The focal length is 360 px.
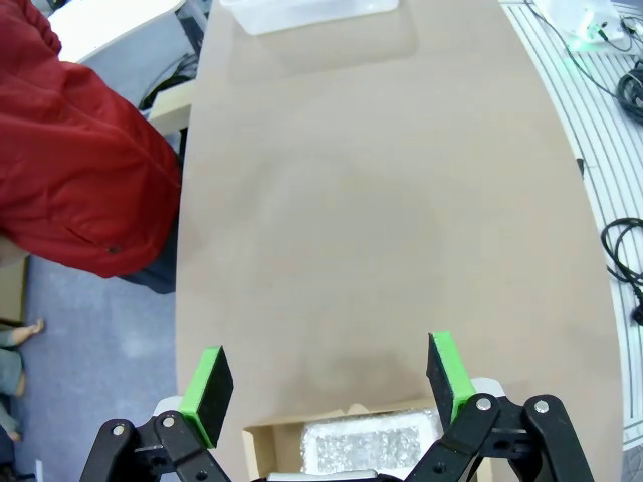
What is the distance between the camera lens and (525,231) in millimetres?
422

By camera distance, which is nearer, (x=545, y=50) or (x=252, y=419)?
(x=252, y=419)

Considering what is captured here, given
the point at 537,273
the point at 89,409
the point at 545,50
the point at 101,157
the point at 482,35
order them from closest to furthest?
the point at 537,273 → the point at 101,157 → the point at 482,35 → the point at 545,50 → the point at 89,409

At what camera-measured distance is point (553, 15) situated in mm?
631

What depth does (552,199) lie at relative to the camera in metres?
0.424

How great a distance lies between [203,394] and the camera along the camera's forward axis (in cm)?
11.1

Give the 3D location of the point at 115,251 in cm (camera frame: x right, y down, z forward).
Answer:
(-36.6, 0.8, 56.4)

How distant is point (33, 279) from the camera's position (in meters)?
1.803

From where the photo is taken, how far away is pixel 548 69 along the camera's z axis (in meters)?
0.618

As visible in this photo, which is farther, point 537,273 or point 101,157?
point 101,157

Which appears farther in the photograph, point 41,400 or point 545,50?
point 41,400

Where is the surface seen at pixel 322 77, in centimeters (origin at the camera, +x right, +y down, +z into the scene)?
(-0.5, -27.5, 54.9)

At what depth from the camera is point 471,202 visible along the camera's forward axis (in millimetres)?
447

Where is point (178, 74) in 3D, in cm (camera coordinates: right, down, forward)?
(-87.7, -103.1, 189.3)

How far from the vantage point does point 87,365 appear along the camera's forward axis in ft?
5.126

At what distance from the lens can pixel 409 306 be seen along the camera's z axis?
429 mm

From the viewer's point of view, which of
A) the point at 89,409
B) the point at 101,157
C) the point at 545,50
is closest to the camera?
the point at 101,157

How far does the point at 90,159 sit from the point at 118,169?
0.055m

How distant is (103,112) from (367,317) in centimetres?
51.6

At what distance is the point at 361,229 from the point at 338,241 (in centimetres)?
3.4

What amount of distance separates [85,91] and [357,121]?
17.31 inches

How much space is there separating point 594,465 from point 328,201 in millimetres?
517

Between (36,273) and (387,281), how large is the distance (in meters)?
2.358
